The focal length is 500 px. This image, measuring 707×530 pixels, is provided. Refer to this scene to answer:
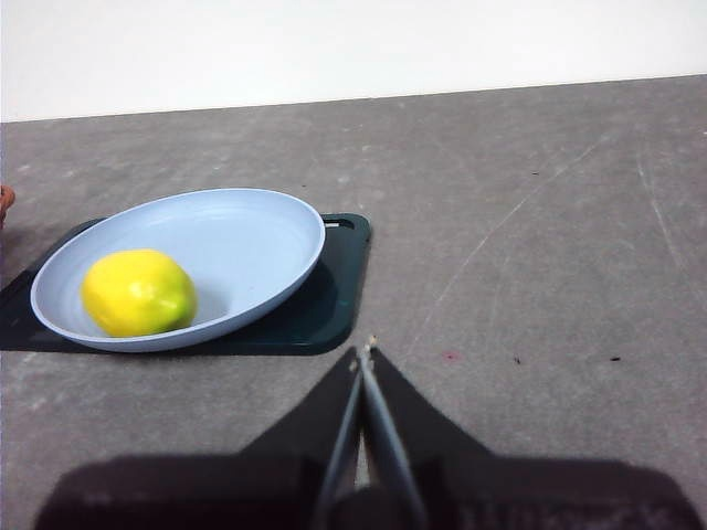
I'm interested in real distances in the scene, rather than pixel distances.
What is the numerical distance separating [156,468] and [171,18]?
0.761m

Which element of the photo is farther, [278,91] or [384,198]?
[278,91]

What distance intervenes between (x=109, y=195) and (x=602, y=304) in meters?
0.468

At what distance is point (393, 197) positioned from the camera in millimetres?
458

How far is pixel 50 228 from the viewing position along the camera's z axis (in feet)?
1.535

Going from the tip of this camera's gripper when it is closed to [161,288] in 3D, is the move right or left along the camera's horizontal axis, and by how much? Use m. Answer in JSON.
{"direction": "left", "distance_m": 0.113}

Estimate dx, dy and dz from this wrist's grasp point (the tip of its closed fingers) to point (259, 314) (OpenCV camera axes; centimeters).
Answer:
(-6.2, 0.0, 17.2)

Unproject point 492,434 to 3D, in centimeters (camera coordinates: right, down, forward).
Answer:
(6.3, 8.3, 24.3)

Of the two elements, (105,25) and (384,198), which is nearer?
(384,198)

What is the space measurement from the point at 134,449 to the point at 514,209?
326mm

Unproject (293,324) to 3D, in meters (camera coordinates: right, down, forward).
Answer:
(-0.044, 0.038, 0.314)

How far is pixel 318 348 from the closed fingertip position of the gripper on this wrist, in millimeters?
179

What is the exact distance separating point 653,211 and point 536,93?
1.080 ft

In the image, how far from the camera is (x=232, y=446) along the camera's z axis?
25.1cm

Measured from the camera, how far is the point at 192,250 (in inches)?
15.44

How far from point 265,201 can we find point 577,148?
1.044 ft

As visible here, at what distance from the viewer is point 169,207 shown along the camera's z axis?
1.383 ft

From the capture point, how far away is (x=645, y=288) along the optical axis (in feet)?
1.047

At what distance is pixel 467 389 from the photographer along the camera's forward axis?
267mm

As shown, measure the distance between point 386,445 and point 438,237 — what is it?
0.310 m

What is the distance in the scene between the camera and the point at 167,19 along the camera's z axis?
0.685 metres

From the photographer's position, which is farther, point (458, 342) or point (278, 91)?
point (278, 91)

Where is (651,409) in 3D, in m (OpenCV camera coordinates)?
(0.142, 0.072, 0.246)

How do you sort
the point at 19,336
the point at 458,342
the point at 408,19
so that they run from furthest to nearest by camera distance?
the point at 408,19 > the point at 19,336 > the point at 458,342

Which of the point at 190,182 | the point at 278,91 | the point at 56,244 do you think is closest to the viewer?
the point at 56,244

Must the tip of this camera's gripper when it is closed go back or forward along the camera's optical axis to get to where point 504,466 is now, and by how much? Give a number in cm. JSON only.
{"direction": "back", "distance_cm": 6.6}

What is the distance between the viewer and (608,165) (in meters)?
0.471
